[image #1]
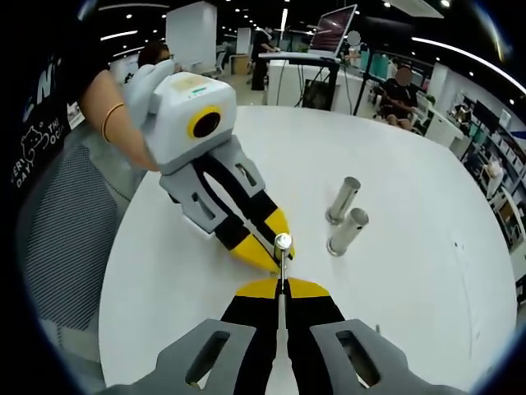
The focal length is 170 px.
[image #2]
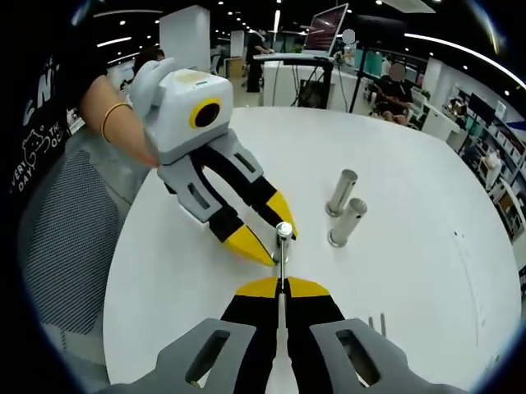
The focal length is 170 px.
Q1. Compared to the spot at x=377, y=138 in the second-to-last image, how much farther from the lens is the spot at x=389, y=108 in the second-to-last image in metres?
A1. Approx. 1.226 metres

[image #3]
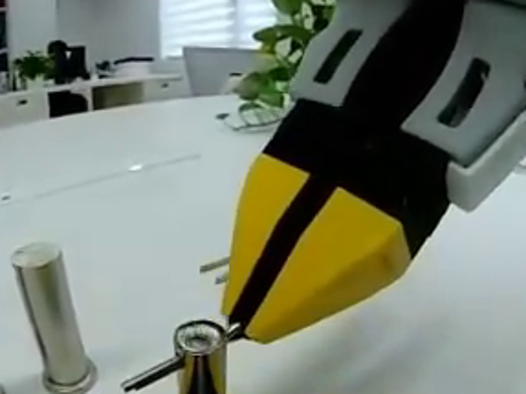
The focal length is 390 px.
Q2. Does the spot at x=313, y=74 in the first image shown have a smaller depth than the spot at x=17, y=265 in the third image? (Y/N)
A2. N

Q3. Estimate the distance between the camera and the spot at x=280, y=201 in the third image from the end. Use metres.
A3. Approx. 0.234 metres

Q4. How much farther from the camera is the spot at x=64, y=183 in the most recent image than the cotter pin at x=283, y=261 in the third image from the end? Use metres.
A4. 0.267 metres

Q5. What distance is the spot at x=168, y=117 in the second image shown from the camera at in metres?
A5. Approx. 0.090 metres

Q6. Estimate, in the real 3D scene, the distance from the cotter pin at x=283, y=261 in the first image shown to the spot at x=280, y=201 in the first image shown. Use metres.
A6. Approx. 0.116 metres

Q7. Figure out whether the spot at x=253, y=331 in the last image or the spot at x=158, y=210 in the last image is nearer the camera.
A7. The spot at x=253, y=331 in the last image

